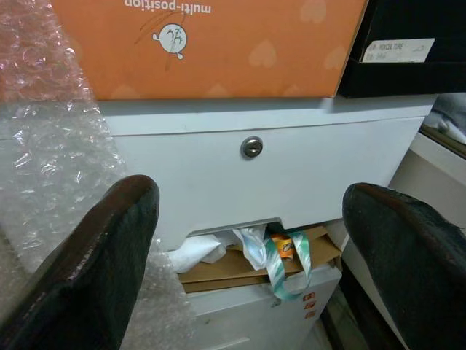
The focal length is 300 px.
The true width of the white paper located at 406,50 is 0.019 meters.
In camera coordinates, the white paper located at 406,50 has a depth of 0.251 meters.
